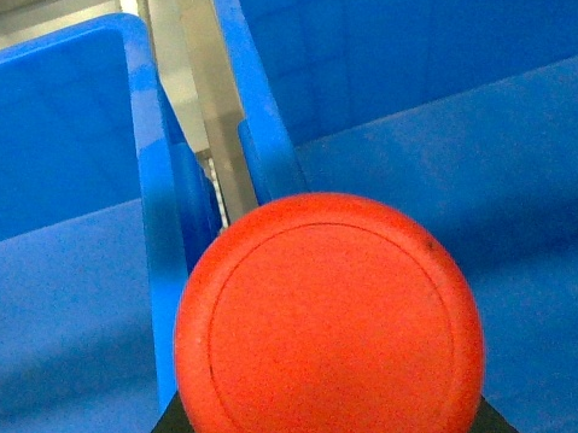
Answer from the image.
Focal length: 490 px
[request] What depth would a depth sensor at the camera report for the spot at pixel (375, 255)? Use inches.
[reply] 2.4
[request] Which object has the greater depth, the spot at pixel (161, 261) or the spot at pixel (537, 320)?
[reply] spot at pixel (537, 320)
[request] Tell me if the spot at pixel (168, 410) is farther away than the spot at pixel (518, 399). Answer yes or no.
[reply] No.
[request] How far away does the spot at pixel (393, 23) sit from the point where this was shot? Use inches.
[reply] 13.2
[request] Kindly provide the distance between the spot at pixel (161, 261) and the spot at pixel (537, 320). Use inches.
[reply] 9.6
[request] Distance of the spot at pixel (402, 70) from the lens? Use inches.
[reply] 14.8
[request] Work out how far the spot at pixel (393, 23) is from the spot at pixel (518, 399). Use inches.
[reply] 9.9
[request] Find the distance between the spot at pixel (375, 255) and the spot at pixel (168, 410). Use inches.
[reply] 1.5
